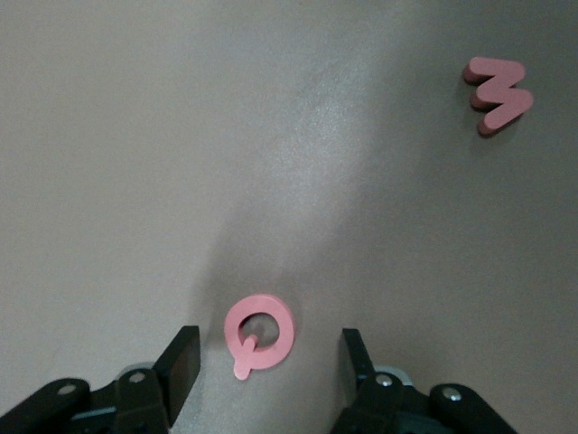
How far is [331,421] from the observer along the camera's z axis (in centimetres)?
15.9

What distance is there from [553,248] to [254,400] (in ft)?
0.512

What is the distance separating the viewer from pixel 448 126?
6.73 inches

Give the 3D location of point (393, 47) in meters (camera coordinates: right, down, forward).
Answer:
(0.052, -0.088, 0.178)

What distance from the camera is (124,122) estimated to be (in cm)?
18.2

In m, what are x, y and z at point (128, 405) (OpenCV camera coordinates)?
(-0.045, 0.051, 0.097)

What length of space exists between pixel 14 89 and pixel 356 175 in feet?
0.621

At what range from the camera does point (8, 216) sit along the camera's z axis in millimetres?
181

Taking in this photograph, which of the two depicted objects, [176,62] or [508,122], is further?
[176,62]

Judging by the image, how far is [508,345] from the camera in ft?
0.517

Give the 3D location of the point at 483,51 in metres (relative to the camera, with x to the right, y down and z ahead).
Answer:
(0.096, -0.085, 0.174)

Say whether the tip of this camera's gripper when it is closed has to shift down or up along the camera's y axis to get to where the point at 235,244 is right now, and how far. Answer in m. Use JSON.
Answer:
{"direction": "up", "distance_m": 0.051}

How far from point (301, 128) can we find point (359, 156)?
0.032 m

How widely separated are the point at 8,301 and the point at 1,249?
27mm

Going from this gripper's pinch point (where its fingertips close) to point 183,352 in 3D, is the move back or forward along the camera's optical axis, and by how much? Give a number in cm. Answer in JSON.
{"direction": "back", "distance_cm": 2.9}

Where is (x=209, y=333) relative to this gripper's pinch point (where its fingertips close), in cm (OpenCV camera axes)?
(-2.9, -0.8, 0.3)

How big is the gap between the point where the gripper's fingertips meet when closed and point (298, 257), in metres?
0.047

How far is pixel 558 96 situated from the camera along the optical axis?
0.169m

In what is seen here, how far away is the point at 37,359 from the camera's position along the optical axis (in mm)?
172

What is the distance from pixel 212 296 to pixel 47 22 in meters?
0.177

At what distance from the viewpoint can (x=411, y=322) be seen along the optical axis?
0.529 feet

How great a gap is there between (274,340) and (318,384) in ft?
0.094

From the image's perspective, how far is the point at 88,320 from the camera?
0.172 metres
